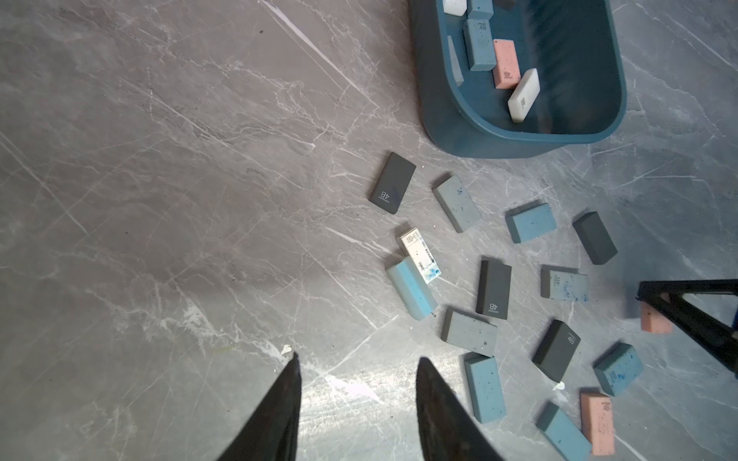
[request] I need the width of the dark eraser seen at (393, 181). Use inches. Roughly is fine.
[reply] About 1 inch.
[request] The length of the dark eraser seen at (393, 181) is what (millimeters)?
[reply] About 47 millimeters.
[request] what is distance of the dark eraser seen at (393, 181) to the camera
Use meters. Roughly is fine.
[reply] About 0.22 meters.
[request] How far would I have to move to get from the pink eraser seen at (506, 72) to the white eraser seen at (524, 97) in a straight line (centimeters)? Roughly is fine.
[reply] About 3 centimeters.
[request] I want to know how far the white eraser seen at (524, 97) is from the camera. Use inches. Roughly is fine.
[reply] About 10 inches.
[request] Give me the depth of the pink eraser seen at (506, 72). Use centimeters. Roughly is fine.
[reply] About 26 centimeters.
